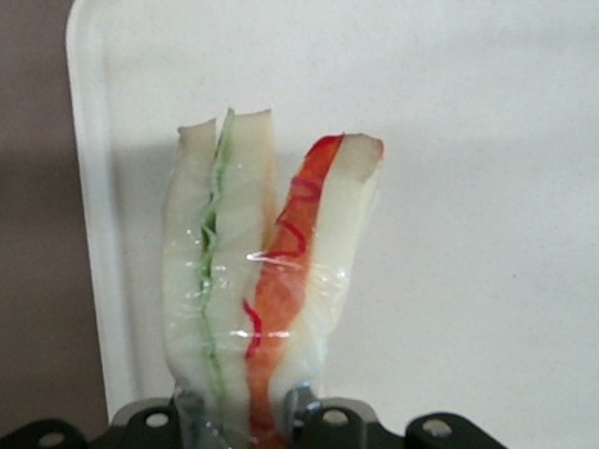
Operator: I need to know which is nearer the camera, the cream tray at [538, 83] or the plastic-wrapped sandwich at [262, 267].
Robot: the plastic-wrapped sandwich
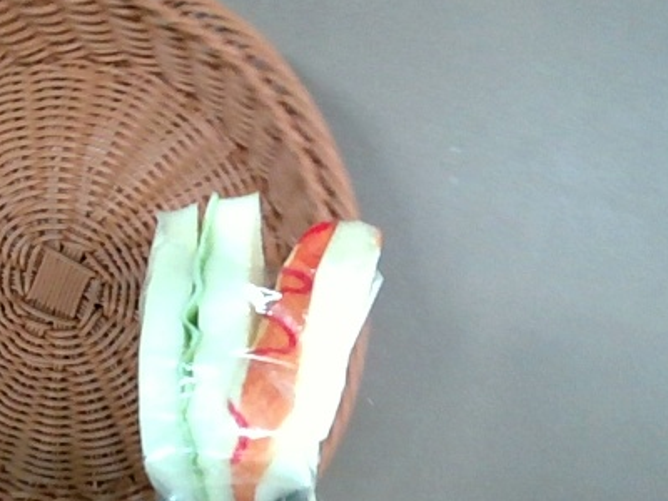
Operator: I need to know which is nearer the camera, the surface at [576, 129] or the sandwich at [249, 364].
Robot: the sandwich at [249, 364]
